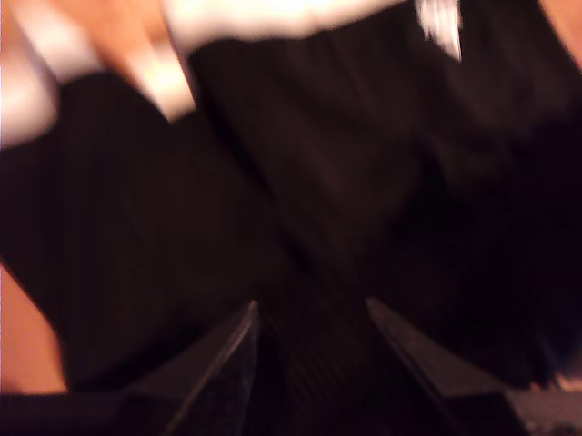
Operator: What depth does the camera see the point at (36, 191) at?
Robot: 21.6 centimeters, roughly.
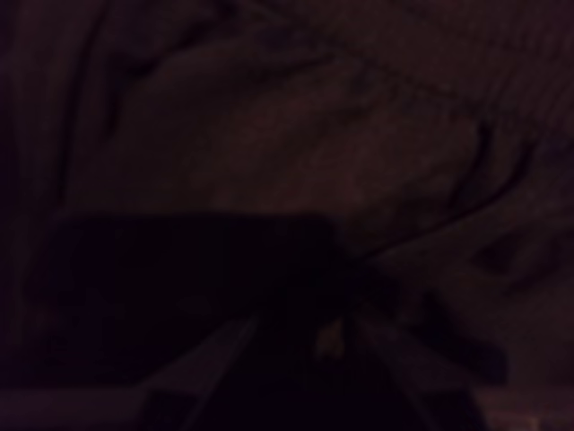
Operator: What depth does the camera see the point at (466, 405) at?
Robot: 6.1 centimeters, roughly.
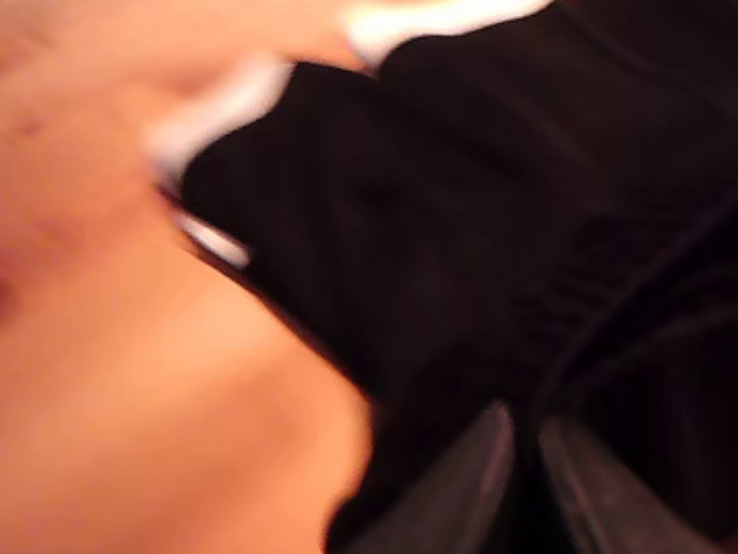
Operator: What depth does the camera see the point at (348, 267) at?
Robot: 41.4 centimeters, roughly.
